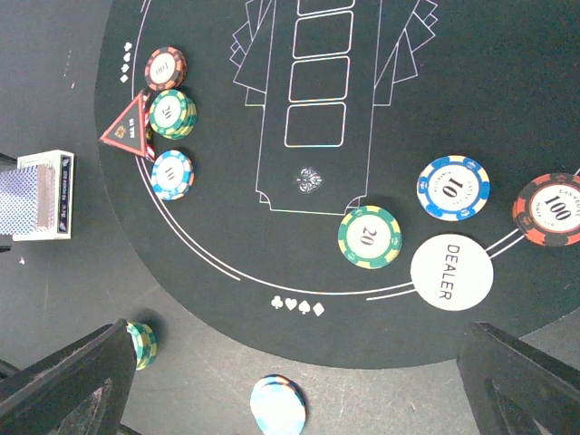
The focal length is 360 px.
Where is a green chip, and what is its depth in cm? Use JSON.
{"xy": [369, 231], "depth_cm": 22.7}
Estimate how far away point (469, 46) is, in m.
0.23
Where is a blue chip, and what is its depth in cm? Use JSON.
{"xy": [454, 183], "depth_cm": 21.4}
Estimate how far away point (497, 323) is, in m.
0.21
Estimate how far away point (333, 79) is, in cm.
26.4
